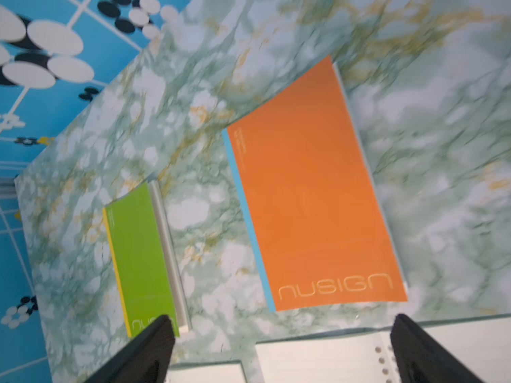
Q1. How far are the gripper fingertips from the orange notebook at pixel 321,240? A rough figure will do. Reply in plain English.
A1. Straight-line range from the fingertips to the orange notebook at pixel 321,240: 14 centimetres.

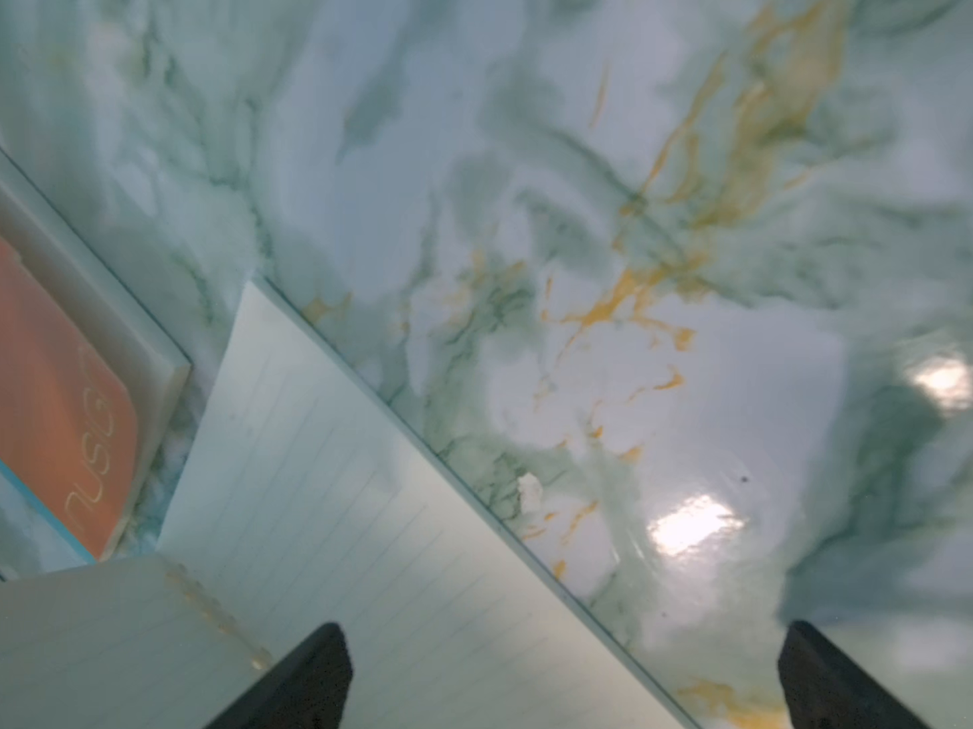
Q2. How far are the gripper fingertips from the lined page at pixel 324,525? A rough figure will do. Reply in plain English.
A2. Straight-line range from the fingertips to the lined page at pixel 324,525: 8 centimetres.

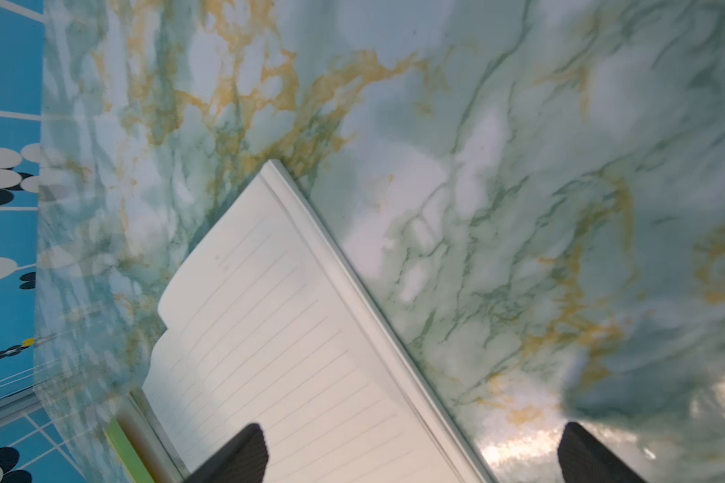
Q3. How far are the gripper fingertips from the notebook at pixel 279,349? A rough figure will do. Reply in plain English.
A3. Straight-line range from the fingertips to the notebook at pixel 279,349: 9 centimetres.

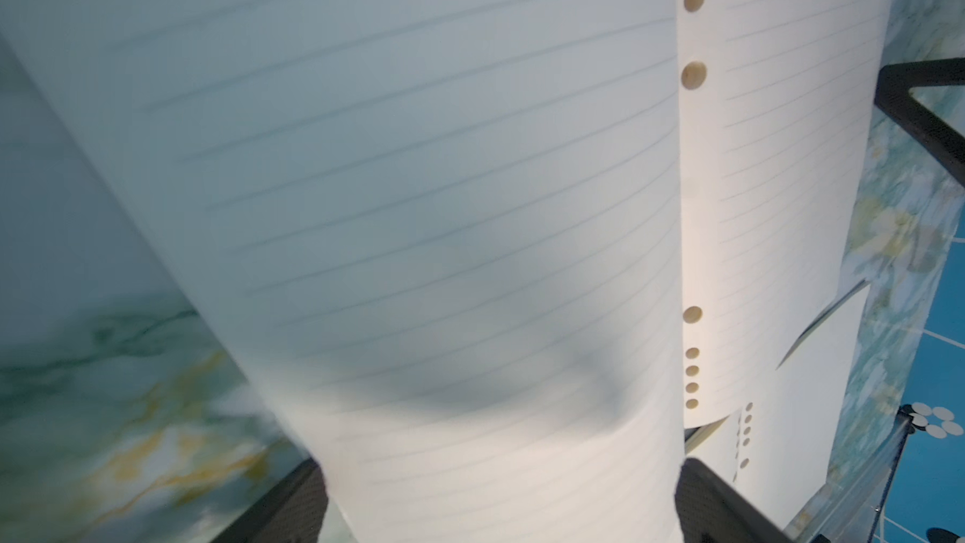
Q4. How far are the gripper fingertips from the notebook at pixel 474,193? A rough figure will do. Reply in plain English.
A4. Straight-line range from the fingertips to the notebook at pixel 474,193: 7 centimetres.

